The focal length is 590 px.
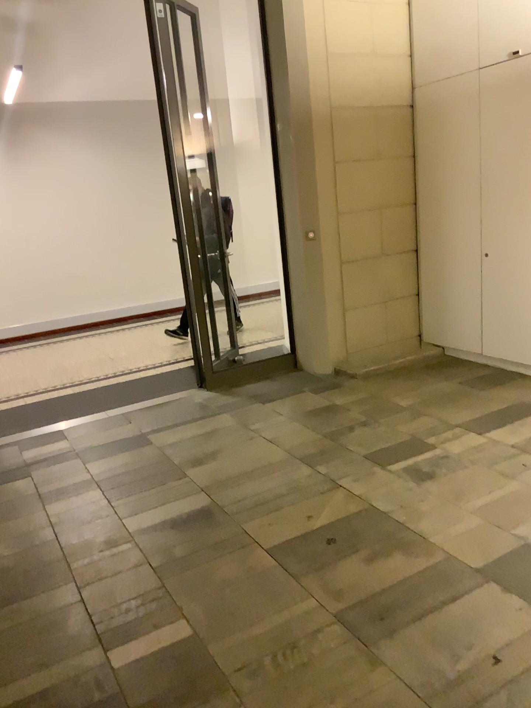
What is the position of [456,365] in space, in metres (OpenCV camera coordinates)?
(1.61, 0.16, 4.94)

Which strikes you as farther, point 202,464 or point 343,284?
point 343,284

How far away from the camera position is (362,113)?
4723mm

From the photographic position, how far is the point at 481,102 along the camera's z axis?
4.27 metres

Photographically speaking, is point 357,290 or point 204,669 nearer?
point 204,669

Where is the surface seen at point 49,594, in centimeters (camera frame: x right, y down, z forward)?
(-89, 103, 244)

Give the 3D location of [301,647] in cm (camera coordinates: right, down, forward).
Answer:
(13, 103, 201)

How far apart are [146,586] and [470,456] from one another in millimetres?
1868

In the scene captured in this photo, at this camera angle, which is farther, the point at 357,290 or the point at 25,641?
the point at 357,290

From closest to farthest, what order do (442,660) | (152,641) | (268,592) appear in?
(442,660)
(152,641)
(268,592)

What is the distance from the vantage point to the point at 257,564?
8.17ft

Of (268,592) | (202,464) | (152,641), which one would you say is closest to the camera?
(152,641)

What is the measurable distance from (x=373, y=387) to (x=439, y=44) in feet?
8.78

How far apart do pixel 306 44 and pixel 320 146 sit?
2.44ft

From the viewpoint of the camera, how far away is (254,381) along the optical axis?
4.94 m

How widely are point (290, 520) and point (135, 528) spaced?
0.76 metres

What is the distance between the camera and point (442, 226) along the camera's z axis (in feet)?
15.9

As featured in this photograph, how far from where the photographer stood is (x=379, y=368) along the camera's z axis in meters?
4.94

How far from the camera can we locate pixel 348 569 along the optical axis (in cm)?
239

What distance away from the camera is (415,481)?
306 cm

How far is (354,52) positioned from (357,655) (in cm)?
427

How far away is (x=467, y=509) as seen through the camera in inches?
108

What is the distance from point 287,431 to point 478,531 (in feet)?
5.17
